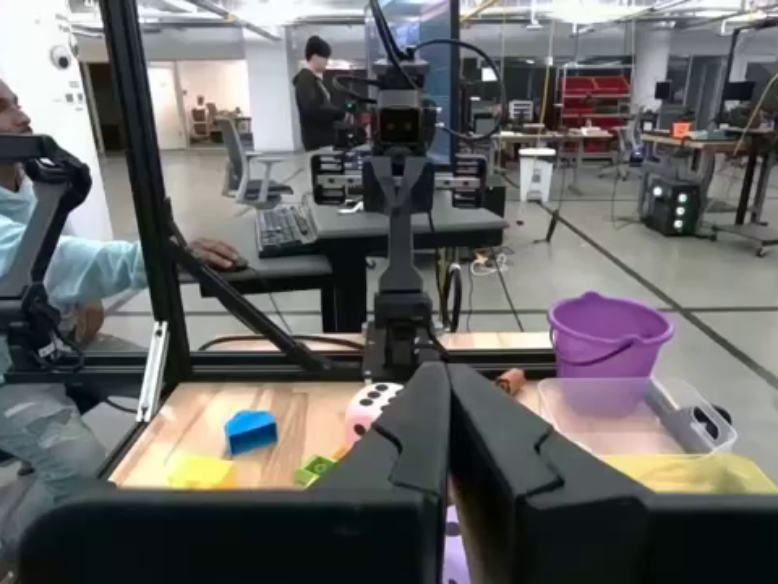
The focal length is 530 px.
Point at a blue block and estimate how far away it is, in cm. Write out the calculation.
Position in the image: (252, 429)
Edges: (226, 436), (274, 422)
Size in pixels = √((274 − 226)² + (436 − 422)²) = 50 px
Physical size ≈ 6.2 cm
Distance from the camera = focal length × physical size ÷ size in pixels = 530 × 6.2 ÷ 50 = 65.7 cm
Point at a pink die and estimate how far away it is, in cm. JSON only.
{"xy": [376, 390], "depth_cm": 68.1}
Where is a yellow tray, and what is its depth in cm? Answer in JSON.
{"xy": [673, 472], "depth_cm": 57.1}
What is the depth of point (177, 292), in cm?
80.1
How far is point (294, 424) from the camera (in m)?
0.74
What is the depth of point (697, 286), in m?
3.63
